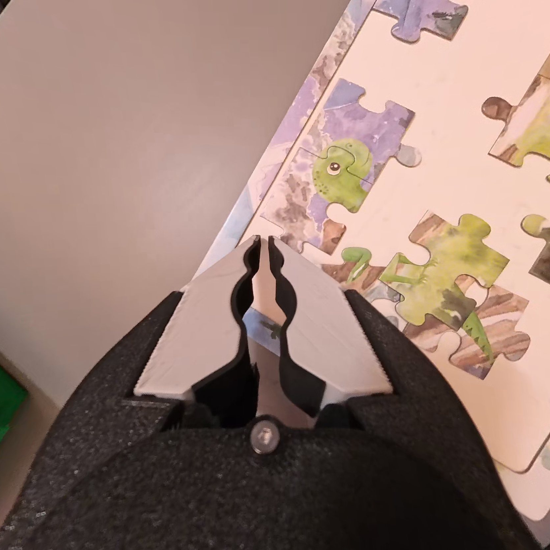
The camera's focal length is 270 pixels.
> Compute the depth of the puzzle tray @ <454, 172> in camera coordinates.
5.6 in
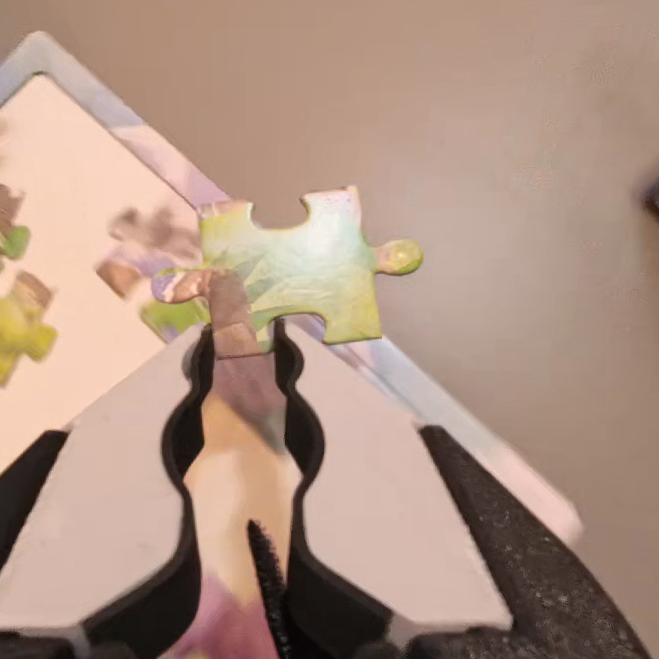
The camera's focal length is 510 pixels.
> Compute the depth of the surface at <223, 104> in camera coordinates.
8.9 in
